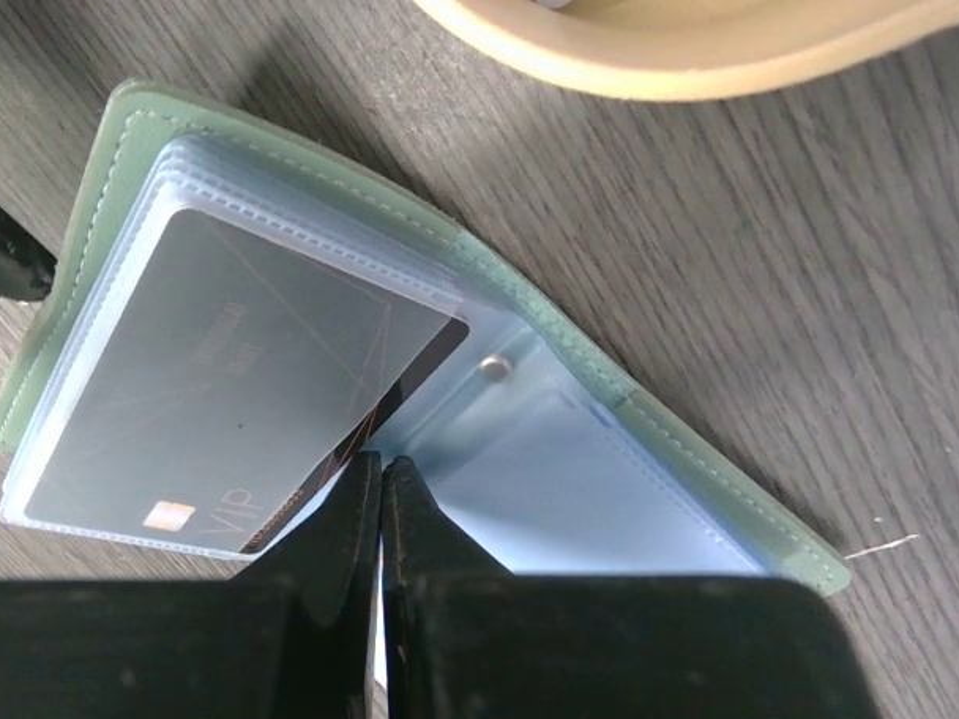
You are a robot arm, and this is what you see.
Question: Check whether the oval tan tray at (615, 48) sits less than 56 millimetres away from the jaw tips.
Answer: no

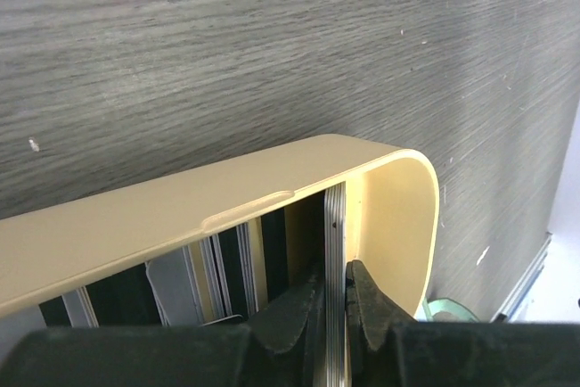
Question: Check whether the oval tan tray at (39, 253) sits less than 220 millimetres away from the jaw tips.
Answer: yes

